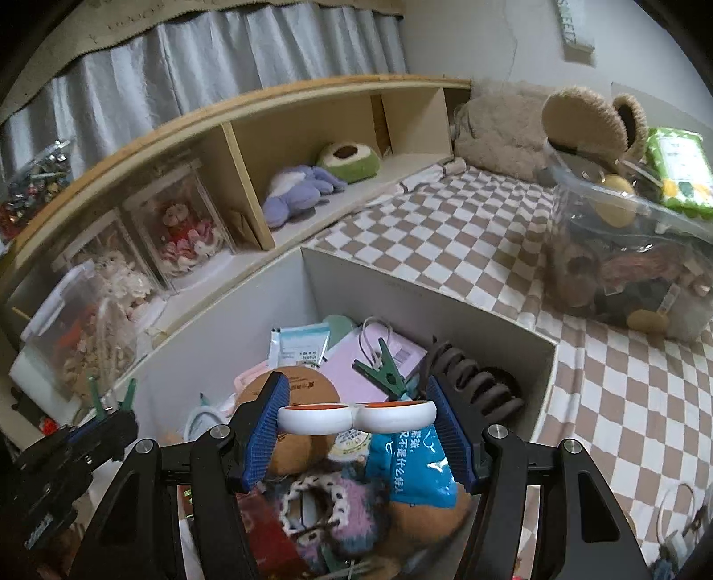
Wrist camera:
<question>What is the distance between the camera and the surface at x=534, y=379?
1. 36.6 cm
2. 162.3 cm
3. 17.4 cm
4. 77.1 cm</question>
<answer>3</answer>
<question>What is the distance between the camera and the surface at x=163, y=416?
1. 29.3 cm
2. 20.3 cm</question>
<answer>2</answer>
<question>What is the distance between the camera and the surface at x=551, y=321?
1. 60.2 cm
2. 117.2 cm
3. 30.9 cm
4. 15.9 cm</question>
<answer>3</answer>
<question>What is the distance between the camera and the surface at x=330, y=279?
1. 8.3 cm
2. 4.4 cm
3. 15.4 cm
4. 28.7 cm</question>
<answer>4</answer>
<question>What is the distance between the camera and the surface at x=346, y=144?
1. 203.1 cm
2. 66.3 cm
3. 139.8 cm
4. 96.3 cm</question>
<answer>2</answer>
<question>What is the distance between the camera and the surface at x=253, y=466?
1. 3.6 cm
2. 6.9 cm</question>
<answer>2</answer>
